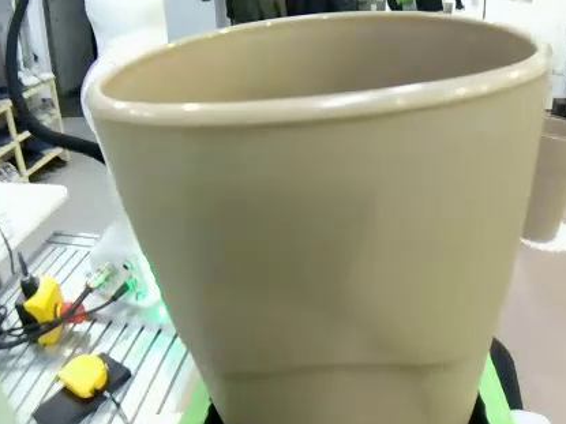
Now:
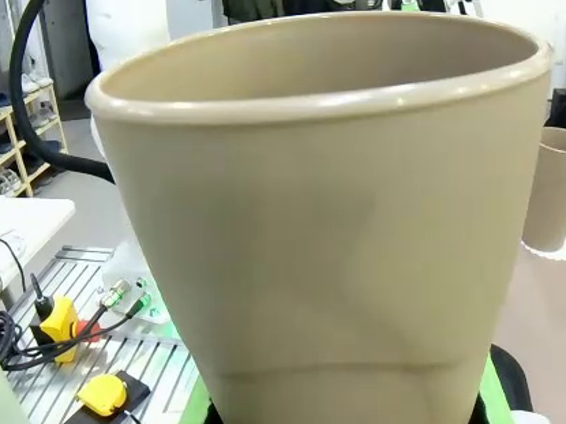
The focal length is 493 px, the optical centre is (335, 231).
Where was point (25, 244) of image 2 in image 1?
[14, 227]
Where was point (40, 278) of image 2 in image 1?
[29, 261]
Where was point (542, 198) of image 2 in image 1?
[535, 187]
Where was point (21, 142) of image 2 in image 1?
[20, 135]
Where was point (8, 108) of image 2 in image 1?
[9, 101]
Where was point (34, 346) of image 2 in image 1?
[19, 327]
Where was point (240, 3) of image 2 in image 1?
[244, 5]
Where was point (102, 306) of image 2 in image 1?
[88, 287]
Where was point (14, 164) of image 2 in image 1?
[13, 158]
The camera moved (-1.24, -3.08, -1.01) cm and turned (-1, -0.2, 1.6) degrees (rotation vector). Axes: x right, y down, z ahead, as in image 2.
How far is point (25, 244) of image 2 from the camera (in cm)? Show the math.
In image 1: (14, 227)
Lens distortion: too large to triangulate
Depth by eye ≈ 85.7 cm
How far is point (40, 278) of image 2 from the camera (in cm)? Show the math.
In image 1: (29, 261)
Lens distortion: too large to triangulate
Depth by eye ≈ 84.4 cm
